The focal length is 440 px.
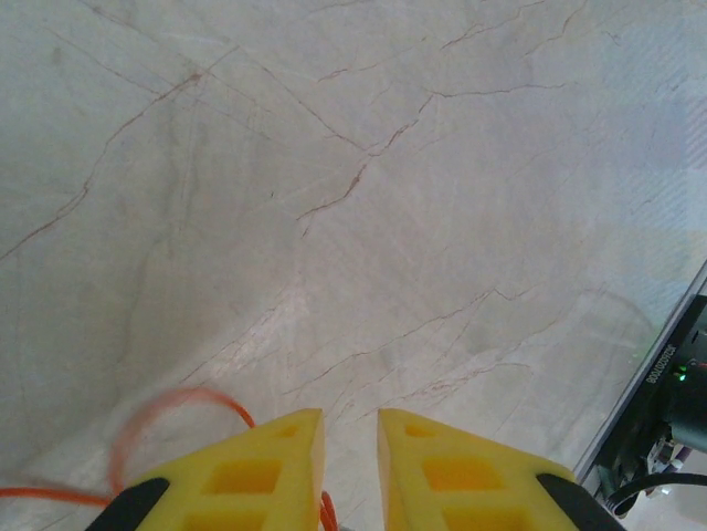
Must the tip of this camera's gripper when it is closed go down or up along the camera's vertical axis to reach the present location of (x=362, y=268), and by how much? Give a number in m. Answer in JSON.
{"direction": "up", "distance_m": 0.035}

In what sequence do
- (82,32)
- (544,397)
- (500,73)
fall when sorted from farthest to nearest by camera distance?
(544,397) → (500,73) → (82,32)

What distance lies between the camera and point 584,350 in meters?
0.25

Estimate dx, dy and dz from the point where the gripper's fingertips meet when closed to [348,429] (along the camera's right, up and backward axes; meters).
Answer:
(0.000, -0.021, -0.056)

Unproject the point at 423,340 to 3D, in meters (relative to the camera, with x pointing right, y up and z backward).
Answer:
(0.029, -0.028, -0.165)

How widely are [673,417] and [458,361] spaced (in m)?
0.25

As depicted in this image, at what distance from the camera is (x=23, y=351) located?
9.0 cm

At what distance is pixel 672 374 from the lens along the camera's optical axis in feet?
1.09

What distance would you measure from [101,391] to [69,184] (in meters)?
0.05

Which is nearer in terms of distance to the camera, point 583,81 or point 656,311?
point 583,81

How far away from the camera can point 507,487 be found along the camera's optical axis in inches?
2.37

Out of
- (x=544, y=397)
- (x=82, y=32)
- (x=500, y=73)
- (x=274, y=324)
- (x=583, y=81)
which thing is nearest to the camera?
(x=82, y=32)

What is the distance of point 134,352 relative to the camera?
103mm

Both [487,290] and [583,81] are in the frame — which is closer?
[487,290]

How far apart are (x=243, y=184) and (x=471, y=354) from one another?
0.403 ft

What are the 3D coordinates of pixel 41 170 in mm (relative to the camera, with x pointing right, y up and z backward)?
(-62, 19, -87)

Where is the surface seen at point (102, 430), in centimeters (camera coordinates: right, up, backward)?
(-5.8, -3.9, -10.1)

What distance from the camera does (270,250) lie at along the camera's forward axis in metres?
0.12

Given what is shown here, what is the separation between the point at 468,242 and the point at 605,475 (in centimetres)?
23.4

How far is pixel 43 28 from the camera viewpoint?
84mm

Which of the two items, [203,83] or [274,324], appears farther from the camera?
[274,324]

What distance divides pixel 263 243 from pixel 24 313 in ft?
0.18

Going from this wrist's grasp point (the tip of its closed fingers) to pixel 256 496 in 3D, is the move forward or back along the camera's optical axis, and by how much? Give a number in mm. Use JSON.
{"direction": "back", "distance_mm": 34}

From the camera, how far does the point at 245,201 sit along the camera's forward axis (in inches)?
4.49

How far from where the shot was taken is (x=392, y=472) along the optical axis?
2.67 inches

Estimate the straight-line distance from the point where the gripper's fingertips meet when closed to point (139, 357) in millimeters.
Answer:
54
